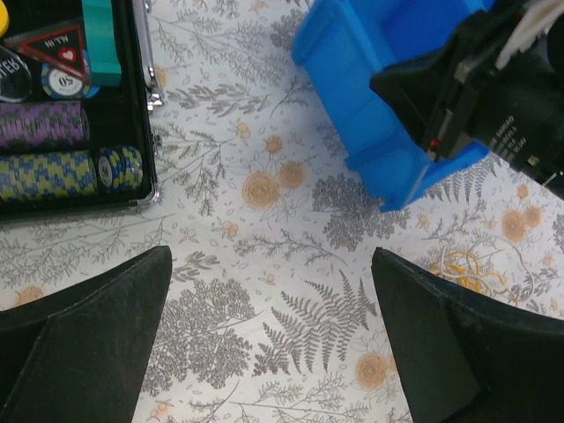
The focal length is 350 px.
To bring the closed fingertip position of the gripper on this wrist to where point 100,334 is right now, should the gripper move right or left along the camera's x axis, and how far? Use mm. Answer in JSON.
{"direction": "left", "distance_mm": 44}

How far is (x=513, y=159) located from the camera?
0.206 metres

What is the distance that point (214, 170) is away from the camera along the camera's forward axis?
0.360m

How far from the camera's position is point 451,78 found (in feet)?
0.673

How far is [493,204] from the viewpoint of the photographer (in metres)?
0.470

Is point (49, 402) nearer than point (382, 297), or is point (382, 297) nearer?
point (49, 402)

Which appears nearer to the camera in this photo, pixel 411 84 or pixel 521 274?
pixel 411 84

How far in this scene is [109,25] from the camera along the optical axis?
317 millimetres

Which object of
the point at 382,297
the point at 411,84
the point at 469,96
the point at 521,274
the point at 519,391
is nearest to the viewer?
the point at 519,391

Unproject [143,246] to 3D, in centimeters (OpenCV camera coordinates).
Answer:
(-12.7, 3.0, 33.1)

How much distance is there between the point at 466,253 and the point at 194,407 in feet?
1.226

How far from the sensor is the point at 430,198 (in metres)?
0.439

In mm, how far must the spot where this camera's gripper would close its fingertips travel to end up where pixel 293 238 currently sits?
230

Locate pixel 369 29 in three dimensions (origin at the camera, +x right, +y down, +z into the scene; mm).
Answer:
(119, -232, 430)

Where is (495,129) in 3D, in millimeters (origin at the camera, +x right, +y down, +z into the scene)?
(132, -51, 205)

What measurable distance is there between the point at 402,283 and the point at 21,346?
0.342 ft

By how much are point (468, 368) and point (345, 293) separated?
12.56 inches

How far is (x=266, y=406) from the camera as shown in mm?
349

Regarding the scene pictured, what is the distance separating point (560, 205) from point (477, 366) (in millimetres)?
582

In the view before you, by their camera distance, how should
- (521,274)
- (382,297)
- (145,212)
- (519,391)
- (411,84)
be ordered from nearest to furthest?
(519,391) → (382,297) → (411,84) → (145,212) → (521,274)

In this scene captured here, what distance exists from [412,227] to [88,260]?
36.0cm

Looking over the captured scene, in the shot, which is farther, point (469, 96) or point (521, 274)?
point (521, 274)

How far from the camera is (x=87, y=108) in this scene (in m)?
0.313

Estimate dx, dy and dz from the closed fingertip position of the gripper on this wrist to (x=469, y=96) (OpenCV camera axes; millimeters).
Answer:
(112, -85, 45)

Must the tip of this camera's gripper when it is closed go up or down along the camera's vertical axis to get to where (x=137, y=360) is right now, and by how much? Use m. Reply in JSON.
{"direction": "down", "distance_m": 0.031}

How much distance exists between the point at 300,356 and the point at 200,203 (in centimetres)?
19.3

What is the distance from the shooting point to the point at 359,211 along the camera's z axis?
0.406 m
